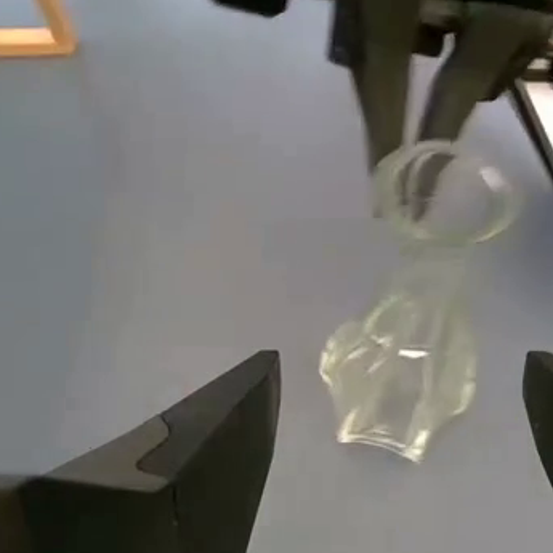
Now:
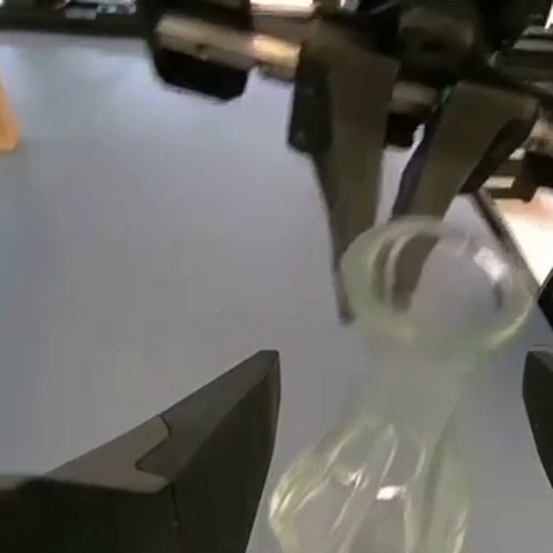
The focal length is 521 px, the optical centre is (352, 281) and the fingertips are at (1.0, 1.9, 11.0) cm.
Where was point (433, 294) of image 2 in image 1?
[445, 201]
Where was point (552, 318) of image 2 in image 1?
out of view
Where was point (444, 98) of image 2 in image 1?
[469, 13]
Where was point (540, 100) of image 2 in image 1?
out of view
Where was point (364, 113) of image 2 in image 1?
[392, 37]
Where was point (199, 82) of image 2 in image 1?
[246, 0]
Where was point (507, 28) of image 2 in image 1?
out of view
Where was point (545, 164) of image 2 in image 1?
out of view
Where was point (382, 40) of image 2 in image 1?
out of view
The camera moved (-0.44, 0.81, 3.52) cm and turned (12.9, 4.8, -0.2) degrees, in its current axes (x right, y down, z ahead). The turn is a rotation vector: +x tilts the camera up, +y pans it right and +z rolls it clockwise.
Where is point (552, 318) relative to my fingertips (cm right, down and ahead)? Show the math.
In image 1: out of view, so can't triangulate
Depth ≈ 24.9 cm
Right of the camera = (x − centre x) × depth / focal length = (552 − 352) × 24.9 / 521 = 9.6 cm
Down from the camera = (y − centre y) × depth / focal length = (318 − 281) × 24.9 / 521 = 1.8 cm
Offset = (right, down, depth) − fingertips = (9.6, 1.8, 24.9) − (1.0, 1.9, 11.0) = (8.6, -0.1, 13.9) cm
Would the fingertips close on that exact spot? no
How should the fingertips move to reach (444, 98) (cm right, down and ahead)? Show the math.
In image 1: (469, 13)
Lens distortion: small
Corrected for the turn = (469, 13) rotated by (-12.9, -4.8, 0.2) degrees = (417, 151)
Shift in y = 151 − 98 = 53 px
Pixels from centre = 151 − 281 = -130 px
Depth = (focal length × move down − pixels from centre × move ahead) / shift = (521 × 0.81 − (-130) × 3.52) / 53 = (422.01 − (-457.6)) / 53 = 879.61 / 53 = 16.6 cm
Right of the camera = (x − centre x) × depth / focal length = (444 − 352) × 16.6 / 521 = 2.9 cm
Down from the camera = (y − centre y) × depth / focal length = (98 − 281) × 16.6 / 521 = -5.8 cm
Offset = (right, down, depth) − fingertips = (2.9, -5.8, 16.6) − (1.0, 1.9, 11.0) = (1.9, -7.7, 5.6) cm
Would the fingertips close on that exact spot? no
